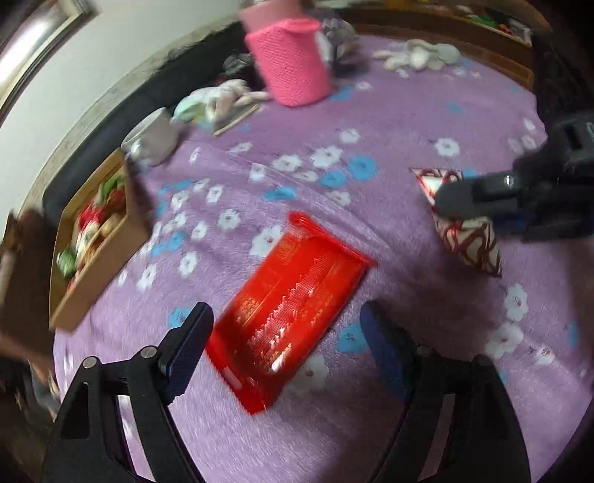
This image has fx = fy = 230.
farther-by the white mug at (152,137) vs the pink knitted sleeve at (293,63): 64 millimeters
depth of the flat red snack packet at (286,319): 116 millimeters
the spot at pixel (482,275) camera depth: 101 millimeters
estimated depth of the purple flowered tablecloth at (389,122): 187 millimeters
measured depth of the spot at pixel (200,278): 161 millimeters
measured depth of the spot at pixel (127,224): 189 millimeters
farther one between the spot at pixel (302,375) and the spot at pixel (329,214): The spot at pixel (329,214)
